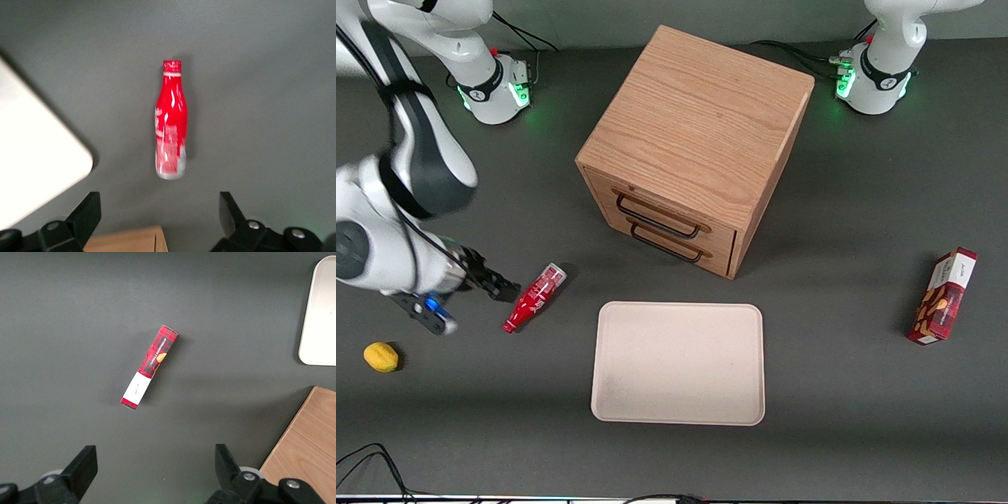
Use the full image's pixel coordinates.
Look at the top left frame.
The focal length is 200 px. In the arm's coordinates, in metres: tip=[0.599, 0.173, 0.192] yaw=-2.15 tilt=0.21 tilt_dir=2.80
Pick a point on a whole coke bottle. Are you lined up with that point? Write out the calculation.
Whole coke bottle: pixel (170, 123)
Where the gripper would land: (158, 124)
Offset right in the image ≈ 0.019 m
Offset up in the image ≈ 0.003 m
Image right, in the arm's axes = (cos(yaw), sin(yaw)) = (cos(-2.15), sin(-2.15)) = (-0.547, -0.837)
Image up, in the arm's axes = (-sin(yaw), cos(yaw)) = (0.837, -0.547)
Move = offset right · image right + offset up · image up = 0.019 · (-0.547, -0.837) + 0.003 · (0.837, -0.547) = (-0.008, -0.018) m
Goal = tip + move = (0.599, 0.173) + (-0.008, -0.018) = (0.591, 0.155) m
Length of the move = √((-0.008)² + (-0.018)²) = 0.01970 m
Lined up (within 0.02 m)? 0.01970 < 0.02, so yes
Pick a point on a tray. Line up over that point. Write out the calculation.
Tray: pixel (31, 157)
Where the gripper would land: (158, 124)
Offset right in the image ≈ -0.230 m
Offset up in the image ≈ -0.065 m
Image right, in the arm's axes = (cos(yaw), sin(yaw)) = (cos(-2.15), sin(-2.15)) = (-0.547, -0.837)
Image up, in the arm's axes = (-sin(yaw), cos(yaw)) = (0.837, -0.547)
Move = offset right · image right + offset up · image up = -0.230 · (-0.547, -0.837) + (-0.065) · (0.837, -0.547) = (0.071, 0.228) m
Goal = tip + move = (0.599, 0.173) + (0.071, 0.228) = (0.670, 0.401) m
Length of the move = √(0.071² + 0.228²) = 0.239 m
Already lined up (within 0.02 m)? 0.239 ≥ 0.02, so no
